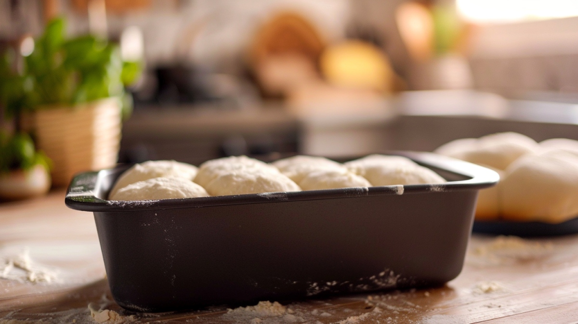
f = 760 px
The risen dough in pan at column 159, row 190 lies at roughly 0.485m from the camera.
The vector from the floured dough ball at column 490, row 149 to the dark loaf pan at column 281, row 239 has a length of 0.285m.
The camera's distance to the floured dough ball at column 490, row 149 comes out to 0.676m.
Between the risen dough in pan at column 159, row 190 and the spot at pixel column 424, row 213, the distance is 0.170m.
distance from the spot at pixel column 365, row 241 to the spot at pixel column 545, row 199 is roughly 0.194m
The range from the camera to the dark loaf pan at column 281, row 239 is 0.467m.
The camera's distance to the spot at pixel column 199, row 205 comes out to 0.444m.
